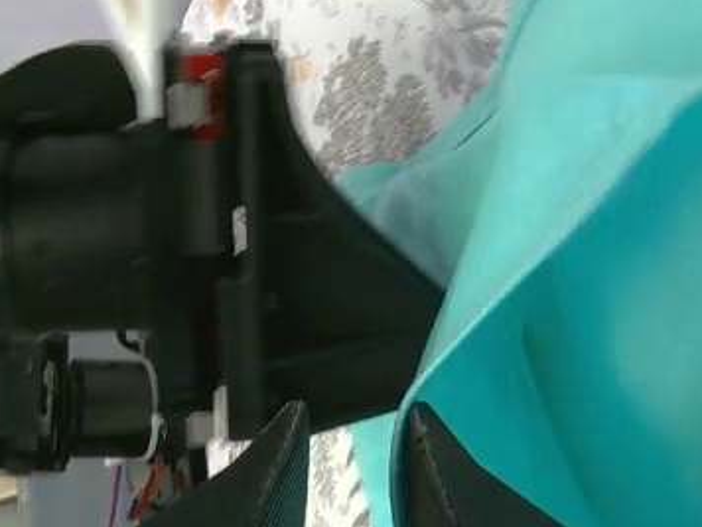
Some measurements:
The distance between the lens and the spot at 2,281 is 0.188m.
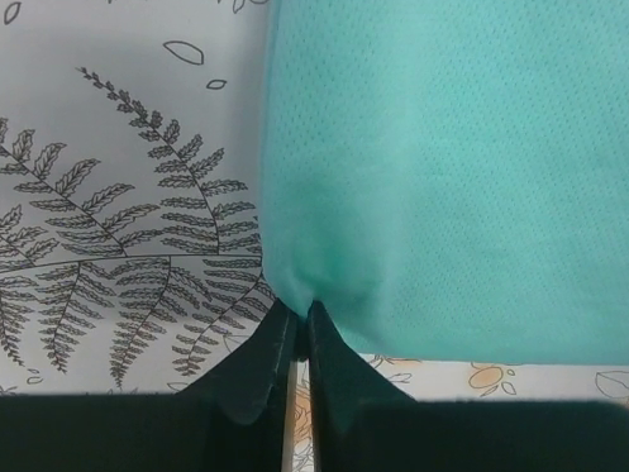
The distance between the lens and the spot at 99,341 is 0.149m.
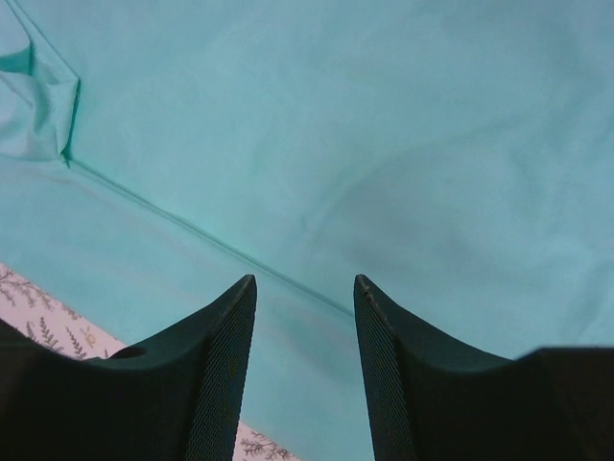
The distance between the lens and the spot at 64,326 is 0.321m.
